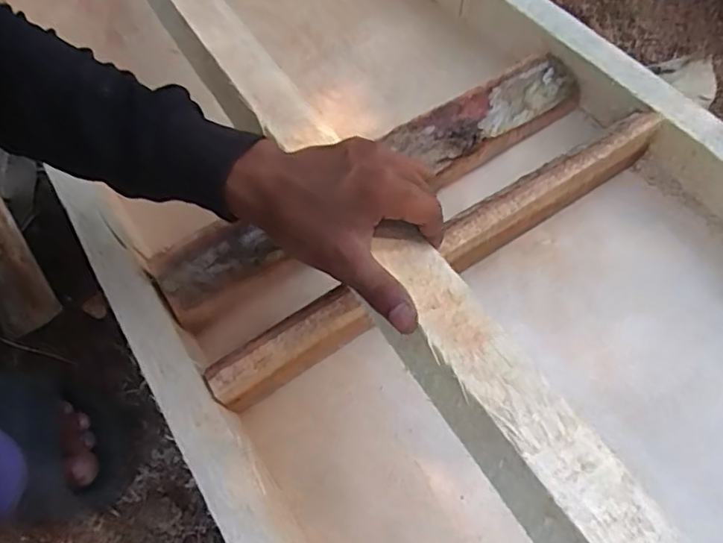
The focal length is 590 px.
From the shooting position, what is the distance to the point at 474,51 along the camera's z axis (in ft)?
2.04

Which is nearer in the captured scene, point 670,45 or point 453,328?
point 453,328

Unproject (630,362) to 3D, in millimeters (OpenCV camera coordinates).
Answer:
(209, 70, 457)

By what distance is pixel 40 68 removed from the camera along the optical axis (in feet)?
1.23

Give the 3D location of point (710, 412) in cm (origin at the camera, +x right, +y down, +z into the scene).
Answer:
(25.8, 10.4, 43.6)

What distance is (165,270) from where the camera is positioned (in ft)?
1.55

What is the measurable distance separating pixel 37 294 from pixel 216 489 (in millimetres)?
279

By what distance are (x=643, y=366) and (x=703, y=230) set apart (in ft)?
0.47

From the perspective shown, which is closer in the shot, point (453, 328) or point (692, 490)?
point (453, 328)

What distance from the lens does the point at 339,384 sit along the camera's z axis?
0.47m

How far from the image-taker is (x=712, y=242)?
504 mm

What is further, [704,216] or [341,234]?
[704,216]

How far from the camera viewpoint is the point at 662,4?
2.328 feet

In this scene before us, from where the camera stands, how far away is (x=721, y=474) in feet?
1.37

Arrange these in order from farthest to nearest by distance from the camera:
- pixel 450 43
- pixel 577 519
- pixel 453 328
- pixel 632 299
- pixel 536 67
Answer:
pixel 450 43 → pixel 536 67 → pixel 632 299 → pixel 453 328 → pixel 577 519

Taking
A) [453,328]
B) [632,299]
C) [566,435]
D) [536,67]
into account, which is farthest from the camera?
[536,67]

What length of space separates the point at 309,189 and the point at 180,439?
0.653 ft

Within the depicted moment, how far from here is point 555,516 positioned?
29.1 cm

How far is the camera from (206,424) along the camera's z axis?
0.41 meters

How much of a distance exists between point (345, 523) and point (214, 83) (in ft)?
1.24

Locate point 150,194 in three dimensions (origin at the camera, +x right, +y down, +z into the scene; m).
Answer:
(-0.146, -0.054, 0.410)

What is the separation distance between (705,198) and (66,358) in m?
0.59
